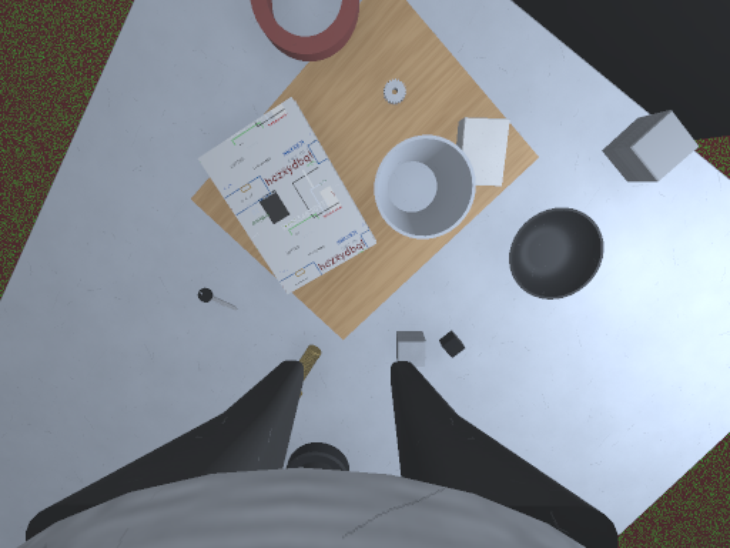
the block at (x=411, y=347) depth estimate	44 cm
measured depth of the box at (x=485, y=147)	39 cm
the book at (x=288, y=196) depth (from camera)	41 cm
d(the key at (x=210, y=297), the bowl at (x=556, y=253))	43 cm
depth at the bowl at (x=556, y=253)	44 cm
farther of the gear at (x=398, y=89) and the key at (x=210, y=297)	The key
point-to-point distance the box at (x=485, y=147)–the cup at (x=425, y=187)	8 cm
